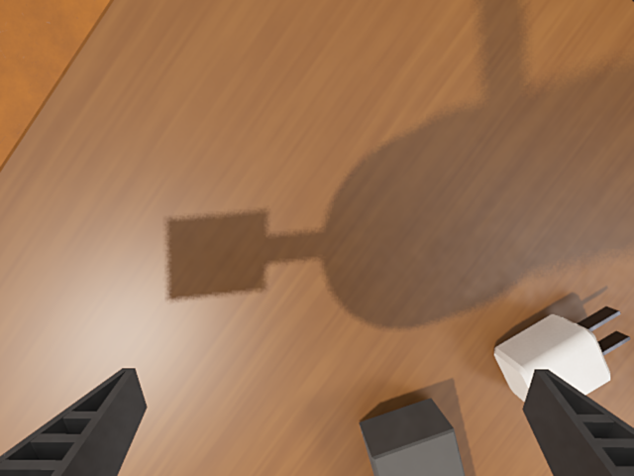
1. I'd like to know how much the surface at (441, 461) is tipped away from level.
Around 0°.
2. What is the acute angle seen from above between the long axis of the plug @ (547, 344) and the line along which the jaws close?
Around 28°.
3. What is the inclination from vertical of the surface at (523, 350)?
Around 0°.
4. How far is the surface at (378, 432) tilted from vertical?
Around 0°.
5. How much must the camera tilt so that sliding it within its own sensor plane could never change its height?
Around 12°.
